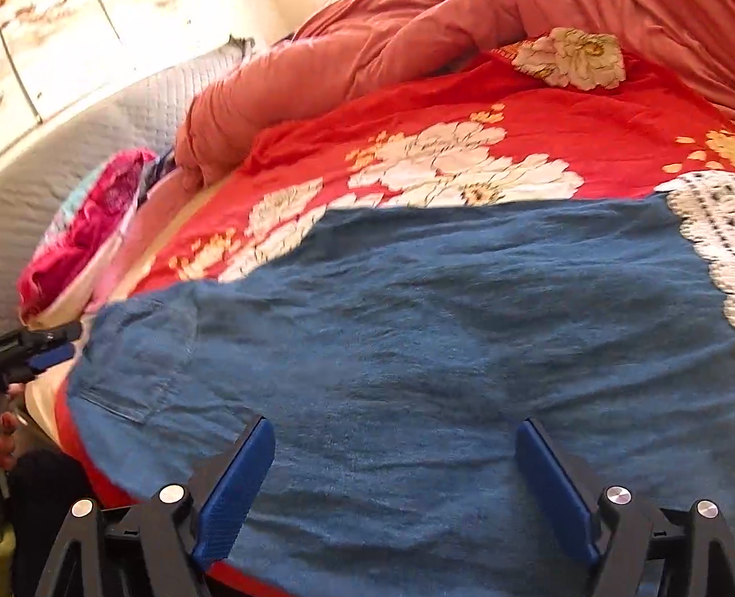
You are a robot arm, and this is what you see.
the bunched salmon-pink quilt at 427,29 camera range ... 445 mm
